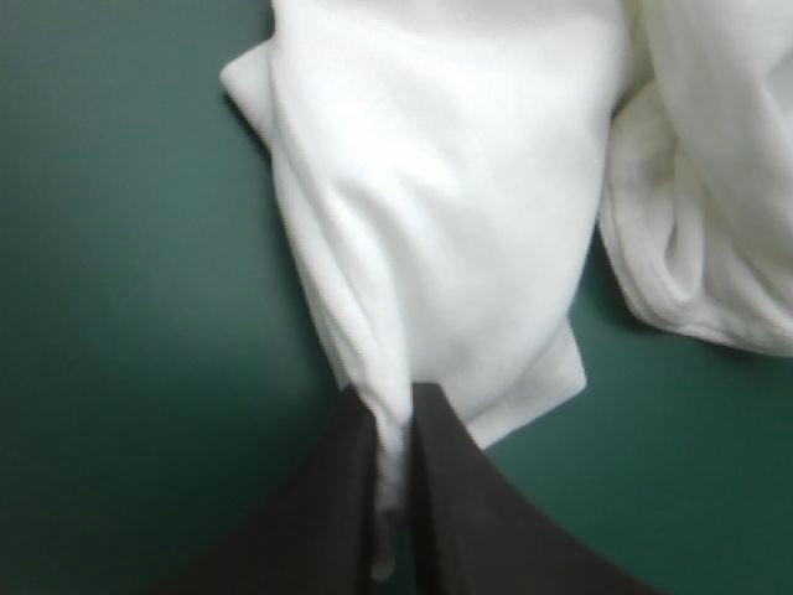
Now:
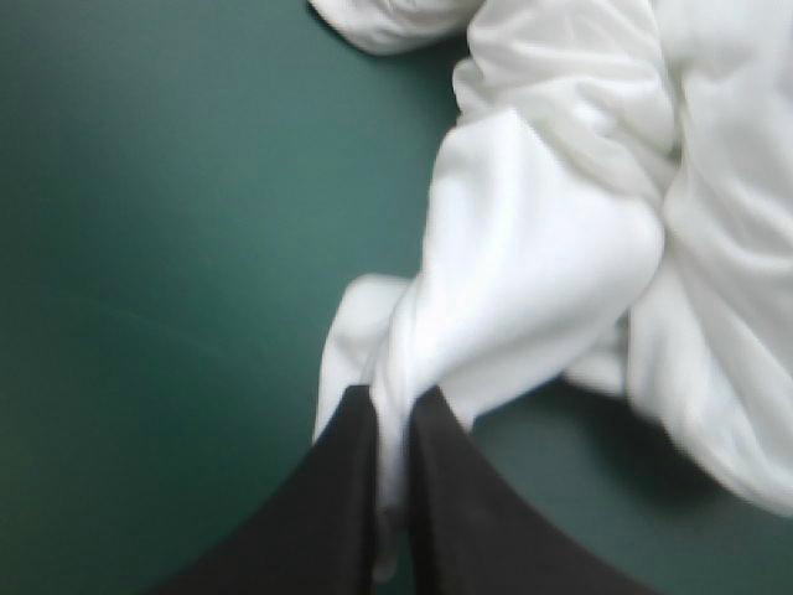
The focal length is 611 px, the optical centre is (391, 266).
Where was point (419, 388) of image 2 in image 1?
moved
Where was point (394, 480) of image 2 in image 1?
moved
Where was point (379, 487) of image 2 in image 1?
on the gripper
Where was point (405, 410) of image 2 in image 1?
moved
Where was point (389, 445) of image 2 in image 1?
moved
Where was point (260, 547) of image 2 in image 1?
on the gripper
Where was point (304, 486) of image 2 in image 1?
on the gripper
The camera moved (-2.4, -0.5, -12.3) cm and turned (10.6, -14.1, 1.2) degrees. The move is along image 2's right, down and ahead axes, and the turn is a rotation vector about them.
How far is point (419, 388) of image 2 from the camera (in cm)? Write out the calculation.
Match in image 1: it moved, so can't triangulate
Estimated depth: about 11.0 cm
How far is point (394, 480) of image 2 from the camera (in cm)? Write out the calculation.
Match in image 1: it moved, so can't triangulate
Estimated depth: about 10.7 cm
